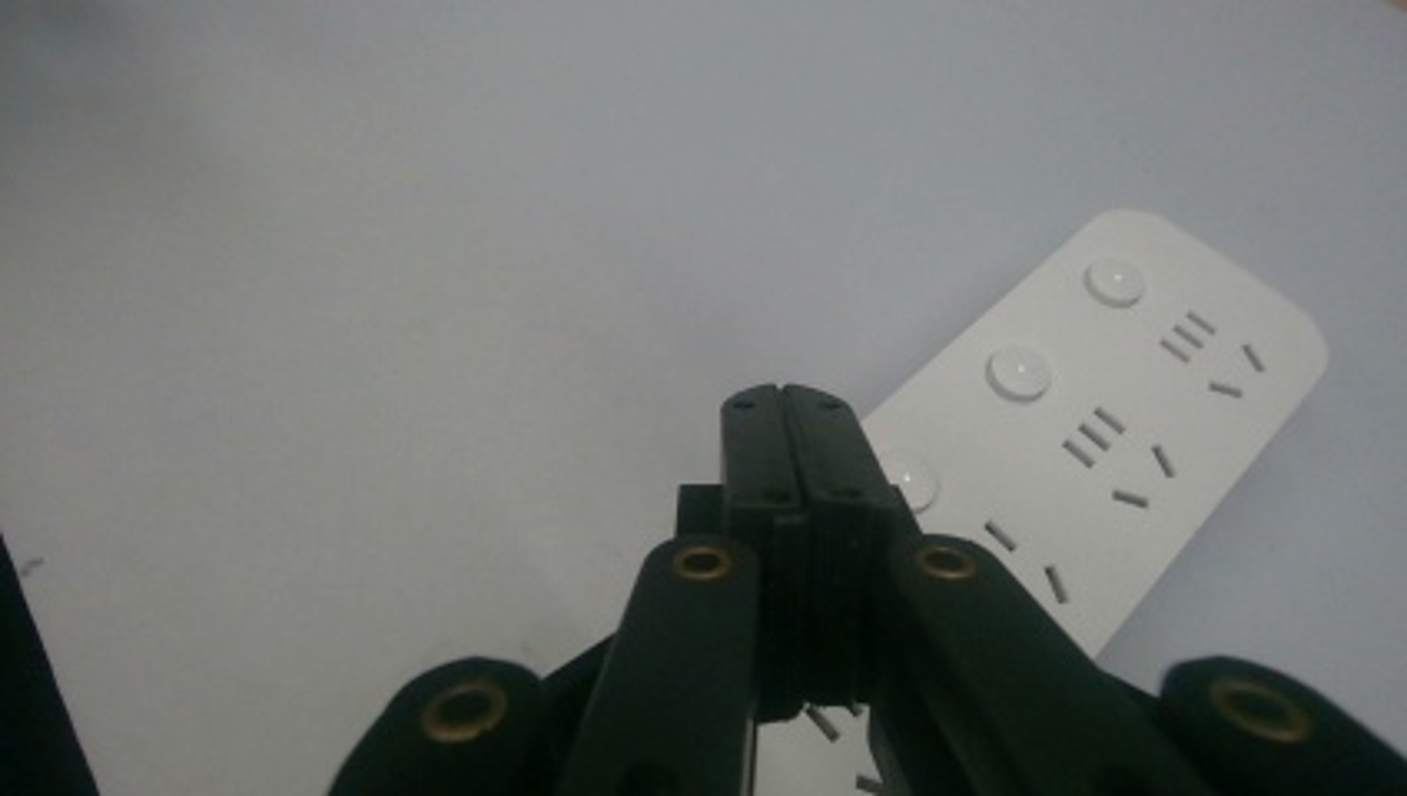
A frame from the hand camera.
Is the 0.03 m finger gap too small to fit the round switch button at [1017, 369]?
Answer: no
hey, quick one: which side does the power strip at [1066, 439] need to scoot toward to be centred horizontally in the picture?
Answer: left
